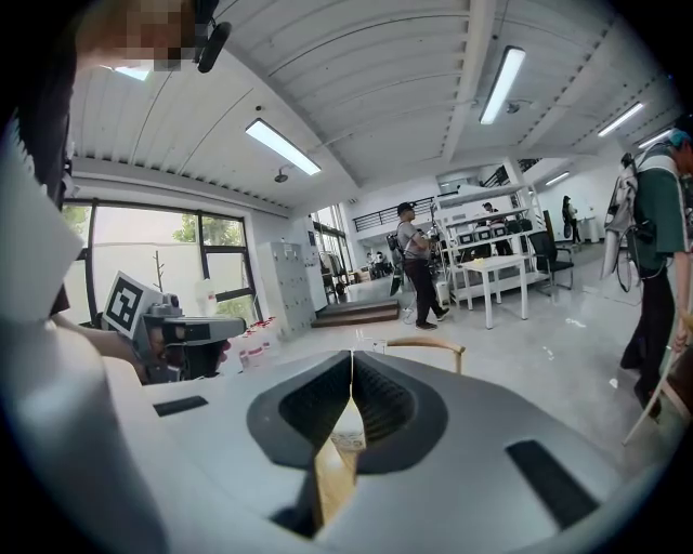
Relative to the camera, is pixel (250,315) nearer than pixel (373,155)?
Answer:
nope
What's the extra depth of pixel (313,266) beyond pixel (457,339), in centimeters? Round it. Write numbers in words.
Answer:
two hundred twenty-seven centimetres
Depth reading at pixel (488,290), in centimeters? Round it. Write numbers in words.
Answer:
one hundred fifty-two centimetres
